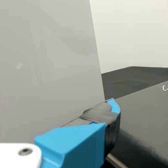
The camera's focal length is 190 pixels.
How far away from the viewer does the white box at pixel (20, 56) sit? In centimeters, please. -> 28.5
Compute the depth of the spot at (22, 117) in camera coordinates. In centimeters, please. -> 29.5
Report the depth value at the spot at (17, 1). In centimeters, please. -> 27.6
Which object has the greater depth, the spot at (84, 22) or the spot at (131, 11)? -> spot at (131, 11)
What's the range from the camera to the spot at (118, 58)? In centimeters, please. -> 119.3
